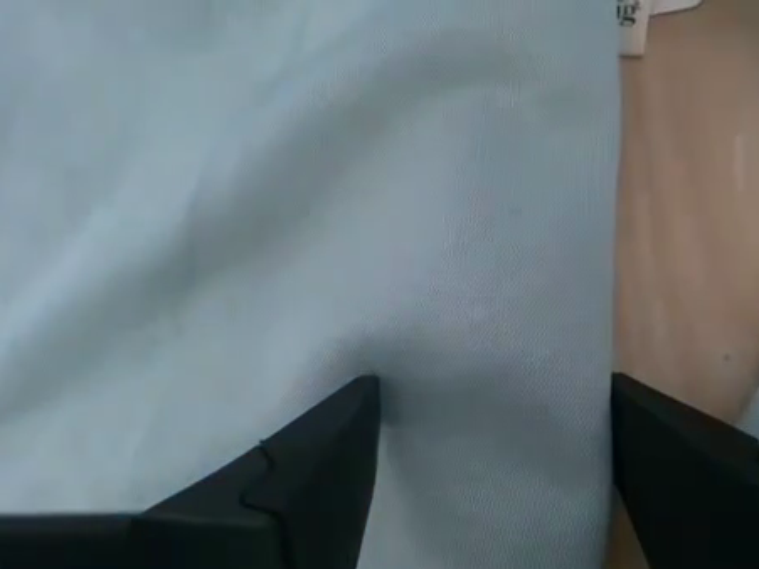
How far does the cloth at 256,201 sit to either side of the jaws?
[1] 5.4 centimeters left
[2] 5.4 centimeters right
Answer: [1] 5.4 centimeters left
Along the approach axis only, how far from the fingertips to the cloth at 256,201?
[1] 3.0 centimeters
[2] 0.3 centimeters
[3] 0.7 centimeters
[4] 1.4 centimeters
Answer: [1] 3.0 centimeters
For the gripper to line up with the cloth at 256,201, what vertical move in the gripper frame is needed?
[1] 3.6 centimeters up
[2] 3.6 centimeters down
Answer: [1] 3.6 centimeters up
